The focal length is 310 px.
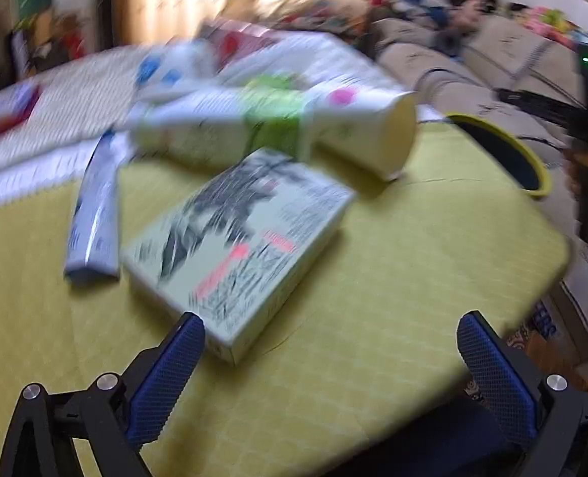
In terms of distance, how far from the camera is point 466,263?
0.644 feet

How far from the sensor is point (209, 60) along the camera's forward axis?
0.227 m

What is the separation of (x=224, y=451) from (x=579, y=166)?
38.7 cm

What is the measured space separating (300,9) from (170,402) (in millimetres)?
3011

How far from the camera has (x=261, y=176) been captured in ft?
0.574

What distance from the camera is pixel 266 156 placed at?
0.613ft

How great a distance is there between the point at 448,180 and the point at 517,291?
4.91 inches

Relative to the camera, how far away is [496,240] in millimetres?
216

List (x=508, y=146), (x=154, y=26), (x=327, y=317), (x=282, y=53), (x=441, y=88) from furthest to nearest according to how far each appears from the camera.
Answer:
(x=154, y=26) → (x=441, y=88) → (x=508, y=146) → (x=282, y=53) → (x=327, y=317)

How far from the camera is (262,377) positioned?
0.449ft

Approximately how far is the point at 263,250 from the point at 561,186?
1144mm

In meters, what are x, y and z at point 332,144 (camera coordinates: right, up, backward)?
(0.028, 0.070, -0.221)

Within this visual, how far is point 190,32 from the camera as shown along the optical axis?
2.218 m

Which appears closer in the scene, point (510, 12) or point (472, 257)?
point (472, 257)

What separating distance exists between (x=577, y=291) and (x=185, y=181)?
1077 millimetres

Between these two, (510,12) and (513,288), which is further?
(510,12)

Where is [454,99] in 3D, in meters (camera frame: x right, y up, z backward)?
(0.773, 0.686, -1.264)

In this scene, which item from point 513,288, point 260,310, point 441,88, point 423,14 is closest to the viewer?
point 260,310

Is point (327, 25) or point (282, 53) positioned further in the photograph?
point (327, 25)

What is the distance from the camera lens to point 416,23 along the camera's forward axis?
1.797 m

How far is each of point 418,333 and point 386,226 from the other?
0.270ft

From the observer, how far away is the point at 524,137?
96.9 centimetres

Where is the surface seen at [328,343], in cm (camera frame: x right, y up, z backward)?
(1.7, -5.4, -15.2)
